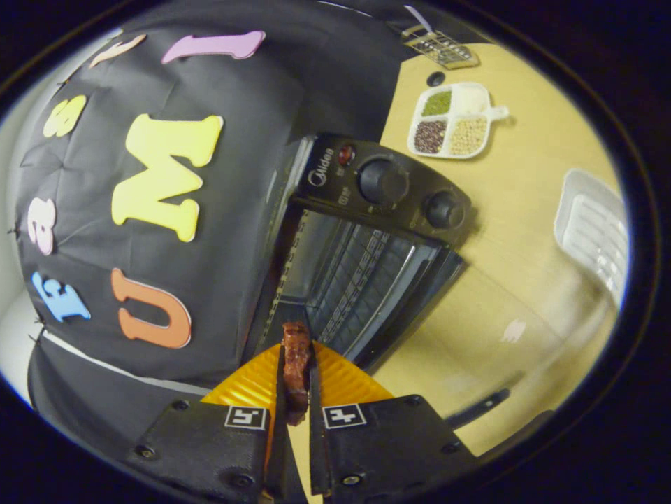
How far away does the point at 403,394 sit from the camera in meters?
0.229

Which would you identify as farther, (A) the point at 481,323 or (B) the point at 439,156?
(B) the point at 439,156

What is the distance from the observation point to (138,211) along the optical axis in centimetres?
41.0

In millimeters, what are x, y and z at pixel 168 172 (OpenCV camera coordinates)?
(-398, -232, 407)

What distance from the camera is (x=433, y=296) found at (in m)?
0.228

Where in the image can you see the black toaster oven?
(333,183)

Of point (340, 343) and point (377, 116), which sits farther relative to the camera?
point (377, 116)

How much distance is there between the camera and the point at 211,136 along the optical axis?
0.405 metres

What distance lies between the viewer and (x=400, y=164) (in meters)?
0.148

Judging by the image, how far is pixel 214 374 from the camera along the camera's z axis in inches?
22.87

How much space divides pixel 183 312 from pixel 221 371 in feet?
0.928

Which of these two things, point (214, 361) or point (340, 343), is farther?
point (214, 361)

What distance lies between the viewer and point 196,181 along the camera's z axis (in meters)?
0.437

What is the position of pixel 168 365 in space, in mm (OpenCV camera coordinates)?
(-568, 467, 527)

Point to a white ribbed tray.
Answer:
[595, 231]

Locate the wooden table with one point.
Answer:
(516, 189)

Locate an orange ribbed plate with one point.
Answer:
[343,381]

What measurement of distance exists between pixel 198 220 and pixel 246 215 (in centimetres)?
12.5

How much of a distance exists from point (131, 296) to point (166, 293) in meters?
0.144

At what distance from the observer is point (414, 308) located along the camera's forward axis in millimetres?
239

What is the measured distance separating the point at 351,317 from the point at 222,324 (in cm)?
43.9

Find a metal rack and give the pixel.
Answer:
[441, 47]

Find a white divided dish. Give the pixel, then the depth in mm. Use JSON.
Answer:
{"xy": [452, 120], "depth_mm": 234}
